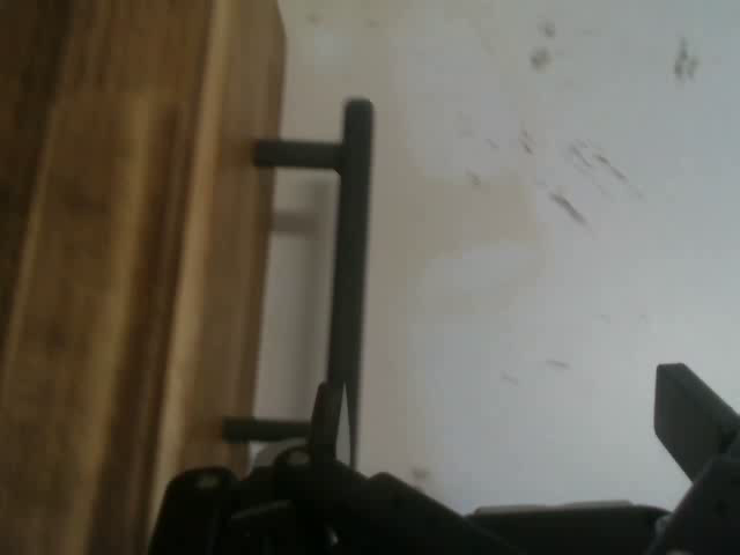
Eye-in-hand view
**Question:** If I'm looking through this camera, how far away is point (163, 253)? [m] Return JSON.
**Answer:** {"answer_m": 0.242}

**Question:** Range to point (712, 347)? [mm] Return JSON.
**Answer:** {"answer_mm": 356}

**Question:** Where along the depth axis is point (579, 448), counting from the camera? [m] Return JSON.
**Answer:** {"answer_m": 0.346}

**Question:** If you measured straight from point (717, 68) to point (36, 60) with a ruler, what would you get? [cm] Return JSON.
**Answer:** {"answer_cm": 35.0}

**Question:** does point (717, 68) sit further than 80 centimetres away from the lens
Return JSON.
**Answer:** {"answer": false}

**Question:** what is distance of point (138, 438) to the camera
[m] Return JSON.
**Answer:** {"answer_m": 0.225}

